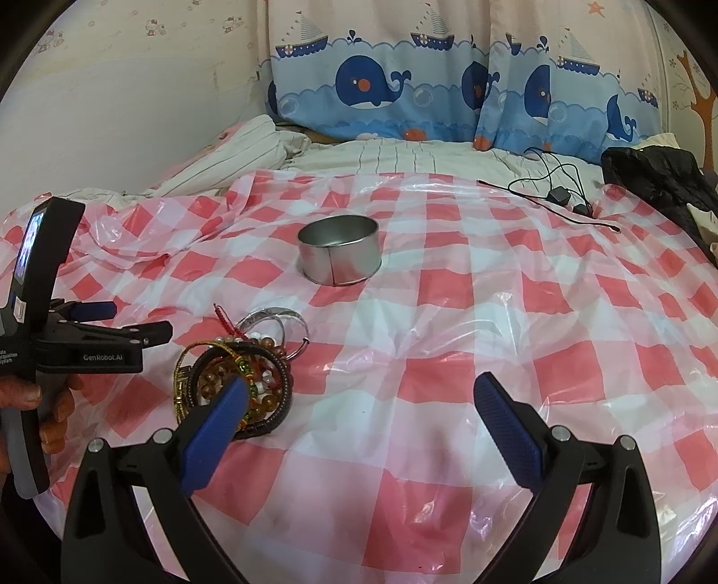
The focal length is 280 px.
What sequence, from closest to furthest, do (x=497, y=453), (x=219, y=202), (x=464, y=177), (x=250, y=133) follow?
(x=497, y=453), (x=219, y=202), (x=464, y=177), (x=250, y=133)

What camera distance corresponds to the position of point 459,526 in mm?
98

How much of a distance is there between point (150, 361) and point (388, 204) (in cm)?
45.2

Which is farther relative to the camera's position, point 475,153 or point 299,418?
point 475,153

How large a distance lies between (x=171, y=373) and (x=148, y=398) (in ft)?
0.112

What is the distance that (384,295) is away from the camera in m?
0.267

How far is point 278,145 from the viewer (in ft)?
2.489

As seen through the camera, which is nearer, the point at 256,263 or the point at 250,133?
the point at 256,263

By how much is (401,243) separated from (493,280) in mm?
141

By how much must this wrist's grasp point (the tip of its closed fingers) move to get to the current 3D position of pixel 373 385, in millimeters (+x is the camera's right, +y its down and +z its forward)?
(7, 22, 57)

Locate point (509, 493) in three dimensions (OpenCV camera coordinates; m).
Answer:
(0.080, 0.104, 0.106)

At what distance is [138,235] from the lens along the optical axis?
393 mm

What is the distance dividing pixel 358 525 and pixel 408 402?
0.086 metres

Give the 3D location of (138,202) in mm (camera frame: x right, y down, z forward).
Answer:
(-448, -199, 395)

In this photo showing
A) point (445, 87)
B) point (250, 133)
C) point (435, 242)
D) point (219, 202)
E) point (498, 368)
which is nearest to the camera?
point (498, 368)

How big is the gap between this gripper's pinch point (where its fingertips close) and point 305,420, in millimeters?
63

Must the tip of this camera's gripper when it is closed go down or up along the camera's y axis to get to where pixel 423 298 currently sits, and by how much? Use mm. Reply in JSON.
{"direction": "up", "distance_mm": 39}

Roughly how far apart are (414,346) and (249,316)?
0.517 feet

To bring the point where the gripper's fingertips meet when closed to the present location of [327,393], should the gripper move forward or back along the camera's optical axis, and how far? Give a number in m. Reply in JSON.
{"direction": "forward", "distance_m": 0.054}

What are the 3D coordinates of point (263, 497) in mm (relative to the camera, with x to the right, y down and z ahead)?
(-52, 104, 113)

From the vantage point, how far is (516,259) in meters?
0.276

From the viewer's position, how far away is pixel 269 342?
208mm

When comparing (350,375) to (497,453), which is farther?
(350,375)

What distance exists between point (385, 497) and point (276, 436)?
78mm

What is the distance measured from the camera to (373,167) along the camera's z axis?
72.6cm

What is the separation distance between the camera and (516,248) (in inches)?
11.56

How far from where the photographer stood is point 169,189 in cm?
53.8
